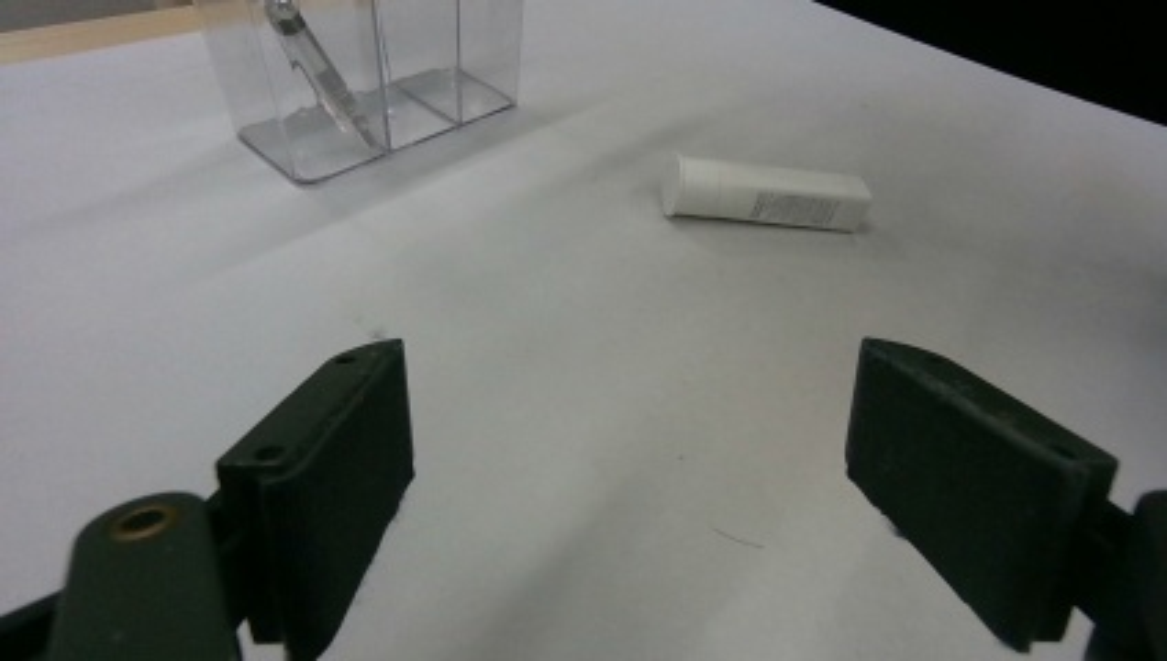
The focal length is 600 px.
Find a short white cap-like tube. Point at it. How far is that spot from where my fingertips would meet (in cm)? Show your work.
Where the fingertips would meet: at (634, 370), depth ≈ 11.4 cm
Short white cap-like tube: at (714, 188), depth ≈ 24.9 cm
Forward = object depth − fingertip depth = 24.9 − 11.4 = 13.5 cm
Right of the fingertips ≈ 4.5 cm
Down from the fingertips ≈ -6.7 cm
Total distance = √(forward² + right² + down²) = √(13.5² + 4.5² + (-6.7)²) = 15.7 cm
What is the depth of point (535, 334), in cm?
20.7
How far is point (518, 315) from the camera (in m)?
0.21
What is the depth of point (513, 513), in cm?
16.1
